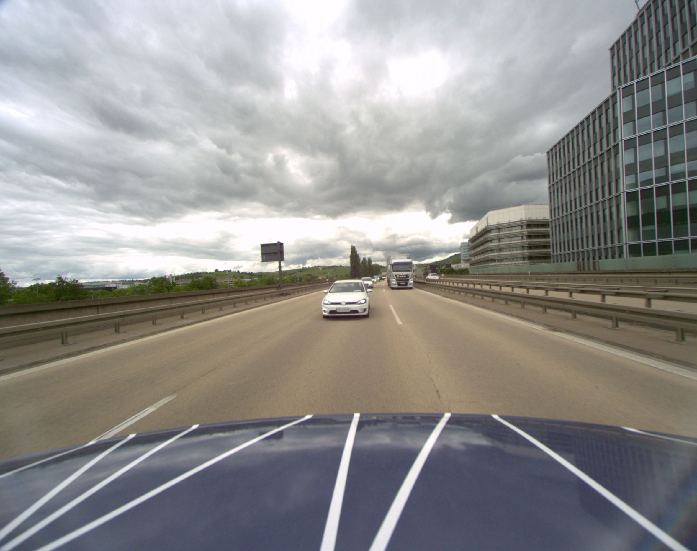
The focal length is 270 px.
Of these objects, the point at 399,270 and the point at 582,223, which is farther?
the point at 582,223

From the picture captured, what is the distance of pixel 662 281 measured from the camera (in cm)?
1909

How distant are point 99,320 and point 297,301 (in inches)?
446

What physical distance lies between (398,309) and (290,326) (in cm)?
576

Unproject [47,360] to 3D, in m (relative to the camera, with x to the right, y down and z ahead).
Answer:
(-6.51, 1.85, 6.01)

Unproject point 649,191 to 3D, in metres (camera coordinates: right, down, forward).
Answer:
(46.86, -12.92, 40.40)

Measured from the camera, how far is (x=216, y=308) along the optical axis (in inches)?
576

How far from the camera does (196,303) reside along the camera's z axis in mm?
13147

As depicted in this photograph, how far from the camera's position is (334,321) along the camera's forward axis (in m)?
10.3

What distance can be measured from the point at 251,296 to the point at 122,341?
26.7 feet

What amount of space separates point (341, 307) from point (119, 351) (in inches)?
242

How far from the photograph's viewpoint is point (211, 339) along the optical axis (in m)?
7.95

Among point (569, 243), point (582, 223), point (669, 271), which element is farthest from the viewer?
point (569, 243)

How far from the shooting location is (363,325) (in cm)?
925

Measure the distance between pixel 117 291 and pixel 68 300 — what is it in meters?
10.5

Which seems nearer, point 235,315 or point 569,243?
point 235,315

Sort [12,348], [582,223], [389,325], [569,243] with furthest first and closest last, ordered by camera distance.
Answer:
[569,243]
[582,223]
[389,325]
[12,348]

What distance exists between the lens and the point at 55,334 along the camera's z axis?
6384 millimetres

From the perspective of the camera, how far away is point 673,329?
4.61 metres

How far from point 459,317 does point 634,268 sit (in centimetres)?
2231

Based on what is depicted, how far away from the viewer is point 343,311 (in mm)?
9401

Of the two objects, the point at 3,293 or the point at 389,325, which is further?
the point at 3,293

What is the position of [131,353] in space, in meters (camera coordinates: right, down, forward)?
(-5.25, 1.89, 6.68)
